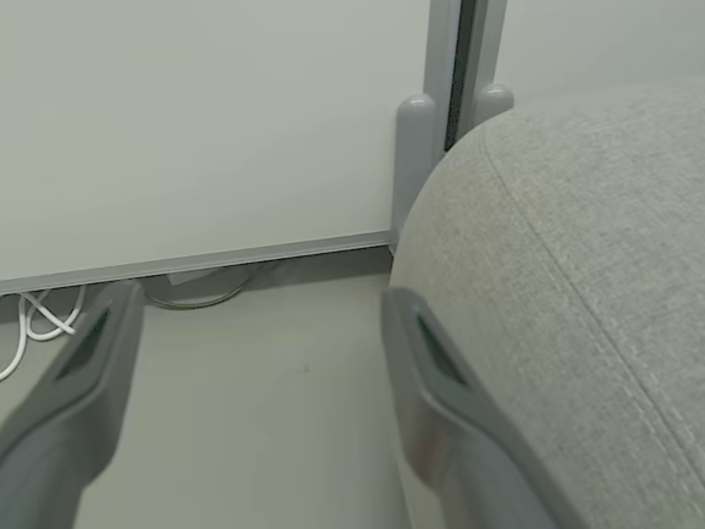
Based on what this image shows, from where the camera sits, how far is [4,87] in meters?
0.503

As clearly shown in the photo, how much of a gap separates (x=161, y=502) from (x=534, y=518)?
0.520 metres

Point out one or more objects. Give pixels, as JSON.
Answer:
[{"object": "white cable", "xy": [31, 326]}]

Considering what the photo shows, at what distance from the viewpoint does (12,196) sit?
1.862 ft

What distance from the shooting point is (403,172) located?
2.163 ft

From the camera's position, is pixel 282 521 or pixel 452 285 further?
pixel 282 521

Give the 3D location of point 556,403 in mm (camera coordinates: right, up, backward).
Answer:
(70, -49, -219)

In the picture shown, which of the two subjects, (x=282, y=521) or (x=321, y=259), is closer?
(x=282, y=521)

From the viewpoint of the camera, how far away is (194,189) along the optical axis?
0.614 m

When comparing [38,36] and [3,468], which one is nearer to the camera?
[3,468]

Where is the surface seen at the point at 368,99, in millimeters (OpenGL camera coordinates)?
(14, 163, -599)

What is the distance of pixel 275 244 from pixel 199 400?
0.193m

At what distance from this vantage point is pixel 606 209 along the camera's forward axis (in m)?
0.260

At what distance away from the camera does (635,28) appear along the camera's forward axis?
0.618m

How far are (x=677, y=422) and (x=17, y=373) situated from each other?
64.2cm

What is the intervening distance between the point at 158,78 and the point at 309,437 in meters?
0.368

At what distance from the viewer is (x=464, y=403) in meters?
0.078

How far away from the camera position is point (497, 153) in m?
0.328
